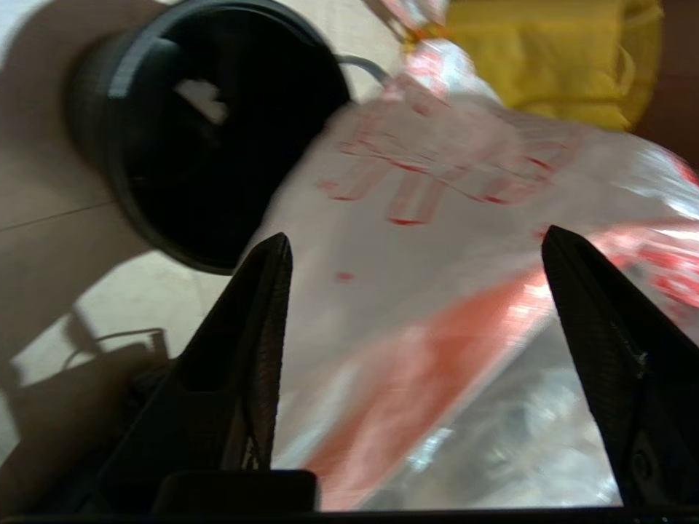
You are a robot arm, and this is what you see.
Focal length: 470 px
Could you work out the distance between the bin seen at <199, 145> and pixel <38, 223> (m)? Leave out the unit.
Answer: 0.212
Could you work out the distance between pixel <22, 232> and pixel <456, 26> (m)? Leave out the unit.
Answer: 0.683
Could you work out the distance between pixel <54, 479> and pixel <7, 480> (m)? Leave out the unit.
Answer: 0.057
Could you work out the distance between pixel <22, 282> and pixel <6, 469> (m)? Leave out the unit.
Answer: 0.264
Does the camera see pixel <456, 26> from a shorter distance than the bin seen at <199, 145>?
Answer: Nope.
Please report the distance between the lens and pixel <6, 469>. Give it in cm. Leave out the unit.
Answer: 64.8
